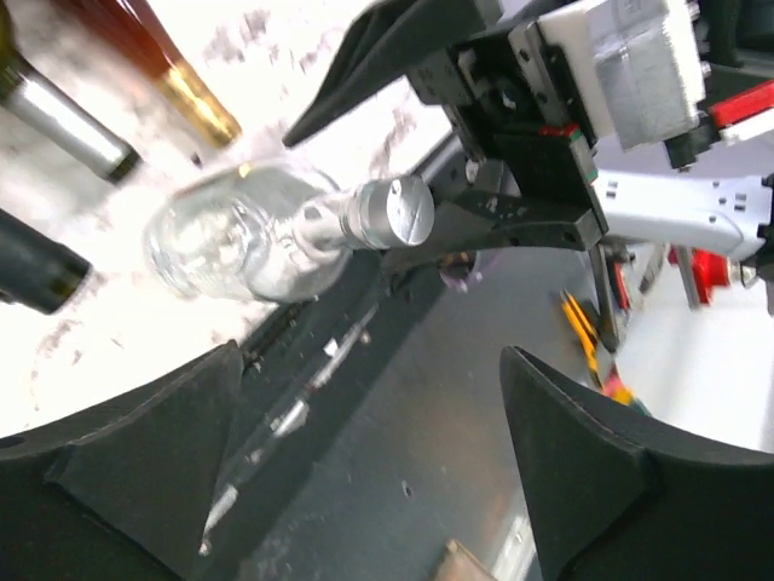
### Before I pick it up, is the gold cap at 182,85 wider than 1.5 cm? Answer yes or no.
Yes

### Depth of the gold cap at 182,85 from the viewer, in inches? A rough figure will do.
13

